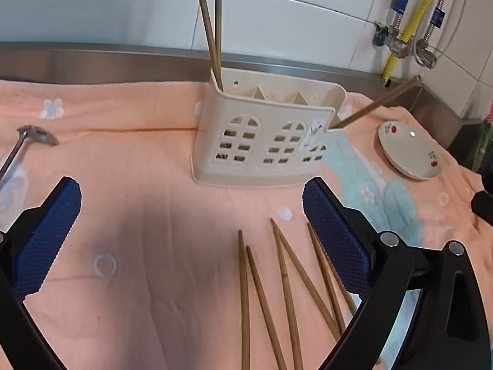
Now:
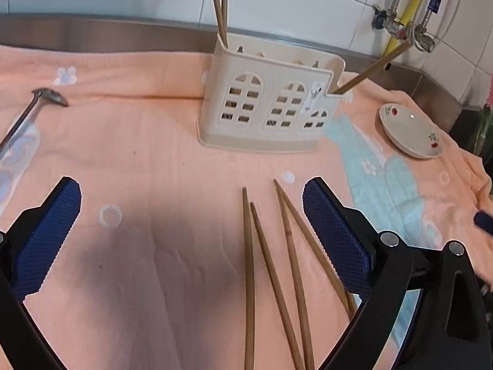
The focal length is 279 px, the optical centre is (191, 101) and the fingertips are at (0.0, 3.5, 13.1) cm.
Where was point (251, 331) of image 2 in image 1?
out of view
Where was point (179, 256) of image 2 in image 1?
[175, 307]
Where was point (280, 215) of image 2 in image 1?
[277, 257]
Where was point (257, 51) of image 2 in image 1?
[254, 86]
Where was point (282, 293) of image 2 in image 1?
[277, 337]
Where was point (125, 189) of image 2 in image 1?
[117, 232]
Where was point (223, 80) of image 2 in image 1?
[218, 122]
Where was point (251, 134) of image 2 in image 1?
[247, 172]
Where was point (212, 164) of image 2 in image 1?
[206, 203]
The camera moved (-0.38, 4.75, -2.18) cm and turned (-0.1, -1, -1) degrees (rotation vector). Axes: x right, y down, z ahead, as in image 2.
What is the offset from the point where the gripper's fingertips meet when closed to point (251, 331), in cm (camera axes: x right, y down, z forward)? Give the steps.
Same point in image 1: out of view, so can't triangulate
Estimated depth ≈ 17.9 cm
Right of the camera ≈ 5.3 cm
Down from the camera ≈ 20.3 cm
From the fingertips = (right, down, depth) − fingertips = (5.3, 20.3, 17.9) − (0.0, 3.5, 13.1) = (5.3, 16.8, 4.8) cm
Between the fingers? no
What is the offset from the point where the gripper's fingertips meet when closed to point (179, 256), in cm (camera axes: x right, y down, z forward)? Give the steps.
Same point in image 1: (175, 307)
Lens distortion: too large to triangulate
Estimated depth ≈ 23.8 cm
Right of the camera ≈ -1.2 cm
Down from the camera ≈ 14.9 cm
From the fingertips = (right, down, depth) − fingertips = (-1.2, 14.9, 23.8) − (0.0, 3.5, 13.1) = (-1.2, 11.4, 10.7) cm
Between the fingers? no
